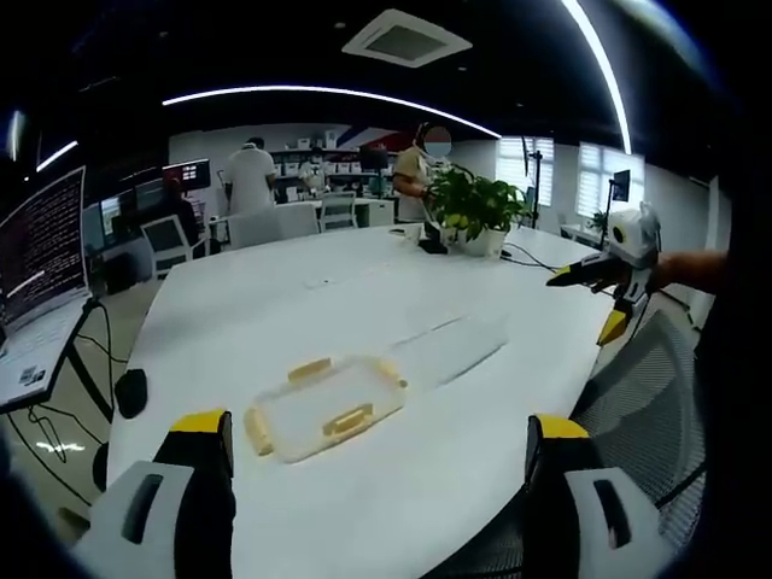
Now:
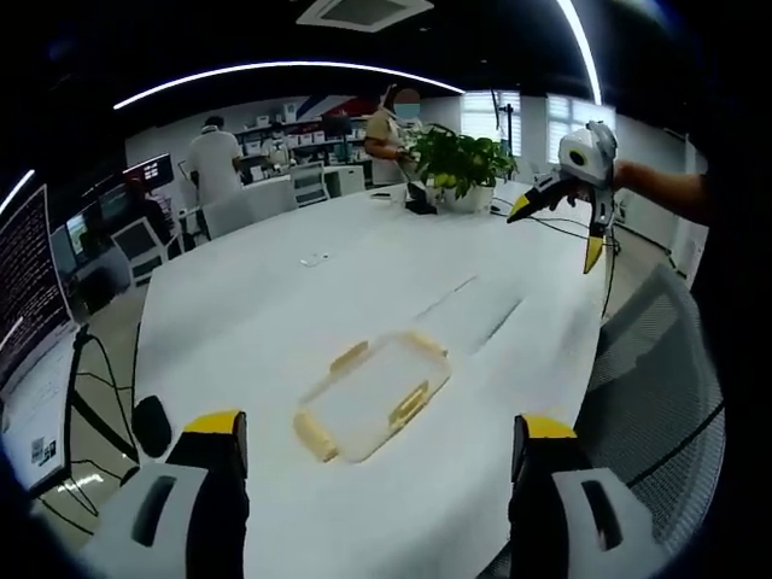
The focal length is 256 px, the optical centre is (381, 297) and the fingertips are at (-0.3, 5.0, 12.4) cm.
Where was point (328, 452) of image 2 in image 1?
[264, 447]
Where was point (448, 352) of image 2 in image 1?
[407, 384]
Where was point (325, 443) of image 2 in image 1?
[262, 438]
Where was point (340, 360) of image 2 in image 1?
[300, 370]
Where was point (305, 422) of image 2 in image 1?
[253, 417]
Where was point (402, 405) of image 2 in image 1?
[338, 420]
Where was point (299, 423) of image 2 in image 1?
[248, 417]
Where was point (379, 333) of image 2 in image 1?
[348, 354]
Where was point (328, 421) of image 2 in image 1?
[275, 421]
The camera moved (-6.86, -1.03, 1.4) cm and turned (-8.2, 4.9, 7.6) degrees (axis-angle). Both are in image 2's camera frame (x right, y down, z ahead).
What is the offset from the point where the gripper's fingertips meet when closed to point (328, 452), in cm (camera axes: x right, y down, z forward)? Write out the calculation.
In image 1: (264, 447)
Lens distortion: too large to triangulate
Depth ≈ 21.4 cm
Right of the camera ≈ -5.2 cm
Down from the camera ≈ 15.2 cm
Offset = (right, down, depth) - fingertips = (-5.2, 15.2, 21.4) - (-0.3, 5.0, 12.4) = (-4.9, 10.2, 9.0) cm
Between the fingers? no
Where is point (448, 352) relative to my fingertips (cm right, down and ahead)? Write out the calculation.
In image 1: (407, 384)
Lens distortion: small
Without the rotation = (407, 384) rotated by (8.2, -4.9, -7.6) degrees = (393, 342)
Disparity in x = 393 - 448 = -55 px
Pixels from centre = 393 - 381 = 12 px
Depth = (focal length · move right - pixels from centre · move ahead) / disparity = (256 · (-6.86) - 12 · 1.4) / (-55) = (-1756.16 - 16.8) / (-55) = -1772.96 / (-55) = 32.2 cm
Right of the camera ≈ 8.6 cm
Down from the camera ≈ 7.3 cm
Offset = (right, down, depth) - fingertips = (8.6, 7.3, 32.2) - (-0.3, 5.0, 12.4) = (8.9, 2.3, 19.8) cm
Between the fingers? no
